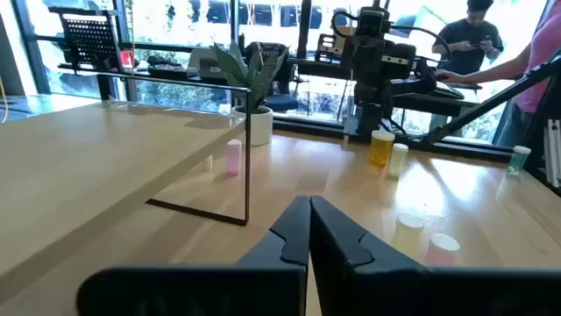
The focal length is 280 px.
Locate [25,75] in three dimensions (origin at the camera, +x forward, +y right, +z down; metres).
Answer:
(2.627, -2.407, -0.791)

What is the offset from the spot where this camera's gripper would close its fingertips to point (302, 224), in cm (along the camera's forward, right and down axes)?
(-3.1, -0.5, -0.2)

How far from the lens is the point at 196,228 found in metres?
0.371

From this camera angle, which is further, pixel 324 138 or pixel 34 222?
pixel 324 138

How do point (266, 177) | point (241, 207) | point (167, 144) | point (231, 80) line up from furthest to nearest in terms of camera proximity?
point (231, 80)
point (266, 177)
point (241, 207)
point (167, 144)

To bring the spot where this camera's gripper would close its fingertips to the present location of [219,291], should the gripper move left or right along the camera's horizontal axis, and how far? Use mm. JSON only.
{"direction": "left", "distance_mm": 18}

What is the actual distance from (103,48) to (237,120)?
1.676 metres

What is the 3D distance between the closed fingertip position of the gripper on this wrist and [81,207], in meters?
0.125

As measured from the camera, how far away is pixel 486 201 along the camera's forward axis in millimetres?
489

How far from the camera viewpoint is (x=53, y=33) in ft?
8.572

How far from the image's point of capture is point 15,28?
2.500 metres

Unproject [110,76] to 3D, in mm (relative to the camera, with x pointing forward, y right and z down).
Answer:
(356, -219, -106)

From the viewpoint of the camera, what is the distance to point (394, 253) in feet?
0.207

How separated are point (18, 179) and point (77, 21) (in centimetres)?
182.4

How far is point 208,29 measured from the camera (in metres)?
2.339

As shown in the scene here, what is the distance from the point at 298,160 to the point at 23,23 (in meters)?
3.287

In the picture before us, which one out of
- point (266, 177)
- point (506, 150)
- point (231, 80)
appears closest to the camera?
point (266, 177)

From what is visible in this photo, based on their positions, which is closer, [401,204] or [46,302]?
[46,302]

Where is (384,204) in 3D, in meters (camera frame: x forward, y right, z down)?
(0.456, 0.163, 0.071)

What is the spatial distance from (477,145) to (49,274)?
85.6 centimetres

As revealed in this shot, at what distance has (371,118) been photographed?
0.706 m

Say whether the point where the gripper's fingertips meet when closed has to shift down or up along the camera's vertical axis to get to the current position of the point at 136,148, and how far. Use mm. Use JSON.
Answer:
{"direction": "up", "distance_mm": 29}

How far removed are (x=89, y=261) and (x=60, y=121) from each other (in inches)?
5.95

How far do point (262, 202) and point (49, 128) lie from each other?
27.6cm

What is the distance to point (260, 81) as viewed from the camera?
627 mm

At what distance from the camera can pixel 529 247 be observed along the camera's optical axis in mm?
380

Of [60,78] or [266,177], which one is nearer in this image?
[266,177]
